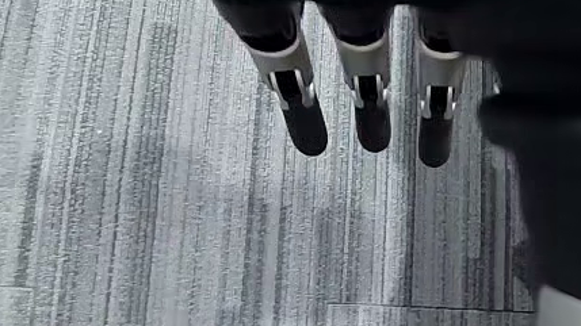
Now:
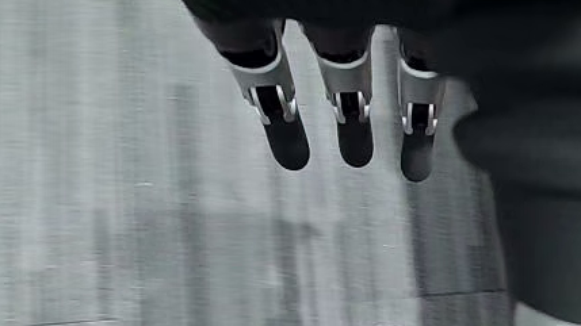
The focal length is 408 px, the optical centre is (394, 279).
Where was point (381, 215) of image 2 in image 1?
[371, 209]
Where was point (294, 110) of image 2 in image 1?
moved
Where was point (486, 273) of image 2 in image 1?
[480, 291]
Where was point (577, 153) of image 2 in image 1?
on the gripper
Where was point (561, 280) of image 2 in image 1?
on the gripper
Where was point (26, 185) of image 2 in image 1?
out of view
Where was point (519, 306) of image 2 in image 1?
on the gripper
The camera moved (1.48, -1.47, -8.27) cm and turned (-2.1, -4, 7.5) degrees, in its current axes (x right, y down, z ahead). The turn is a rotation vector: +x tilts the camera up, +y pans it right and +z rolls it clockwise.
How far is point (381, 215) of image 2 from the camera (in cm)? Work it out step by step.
Match in image 1: (371, 209)
Lens distortion: small
Corrected for the turn = (371, 209) rotated by (2.1, 4, -7.5) degrees = (389, 195)
Parallax in y = 195 - 215 = -20 px
Pixels from centre = 195 - 279 = -84 px
Depth = (focal length * move down - pixels from centre * move ahead) / parallax = (408 * (-1.47) - (-84) * (-8.27)) / (-20) = (-599.76 - 694.68) / (-20) = -1294.44 / (-20) = 64.7 cm
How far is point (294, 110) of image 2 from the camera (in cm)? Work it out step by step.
Match in image 1: it moved, so can't triangulate
Estimated depth: about 15.3 cm
